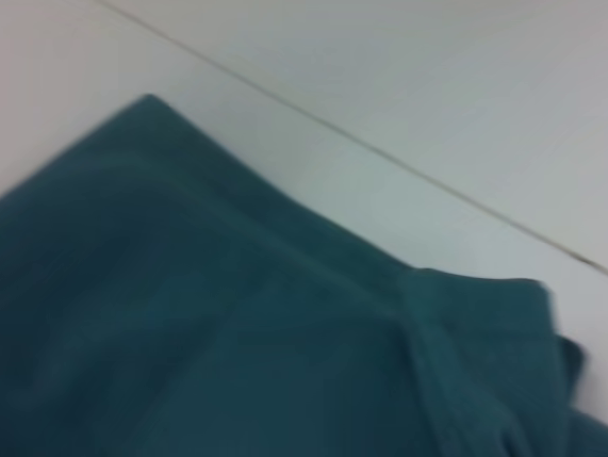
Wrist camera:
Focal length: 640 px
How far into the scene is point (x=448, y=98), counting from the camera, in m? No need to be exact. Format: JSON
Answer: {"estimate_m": 0.38}
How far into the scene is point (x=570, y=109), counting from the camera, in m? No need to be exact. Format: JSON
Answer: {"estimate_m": 0.39}
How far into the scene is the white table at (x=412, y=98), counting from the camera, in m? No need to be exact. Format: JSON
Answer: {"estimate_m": 0.38}
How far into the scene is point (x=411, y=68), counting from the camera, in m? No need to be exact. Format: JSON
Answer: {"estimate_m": 0.40}
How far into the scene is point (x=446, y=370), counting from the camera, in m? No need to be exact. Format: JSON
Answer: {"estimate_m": 0.26}
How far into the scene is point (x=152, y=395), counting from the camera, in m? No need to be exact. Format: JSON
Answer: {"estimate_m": 0.25}
